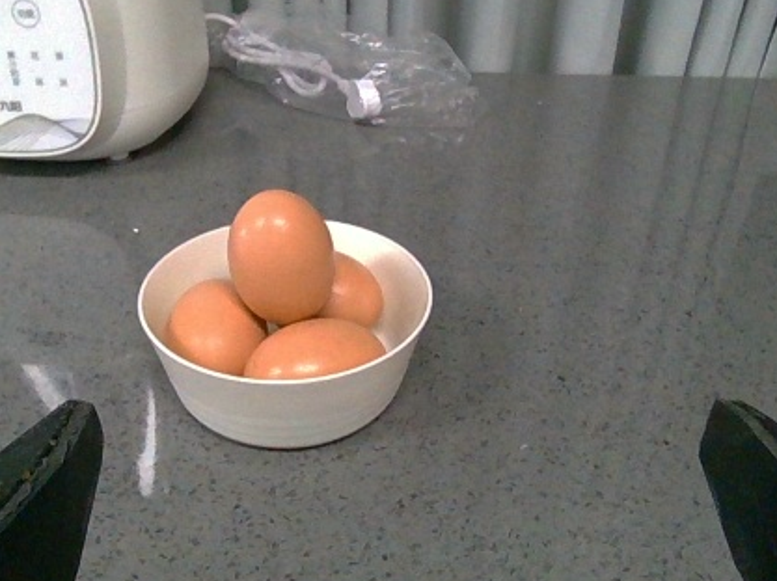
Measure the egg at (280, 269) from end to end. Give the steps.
Physical size ~ 5.4 cm
Edge pixels: (280, 190), (280, 324)
Size in the image = 324 - 190 = 134 px
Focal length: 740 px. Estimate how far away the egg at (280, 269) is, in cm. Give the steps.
Depth = focal length * physical size / size in the image = 740 * 5.4 / 134 = 29.8 cm
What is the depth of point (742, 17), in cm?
69.0
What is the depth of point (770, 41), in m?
0.700
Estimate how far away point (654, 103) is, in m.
0.656
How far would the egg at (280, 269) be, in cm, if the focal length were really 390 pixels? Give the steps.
Depth = focal length * physical size / size in the image = 390 * 5.4 / 134 = 15.7 cm
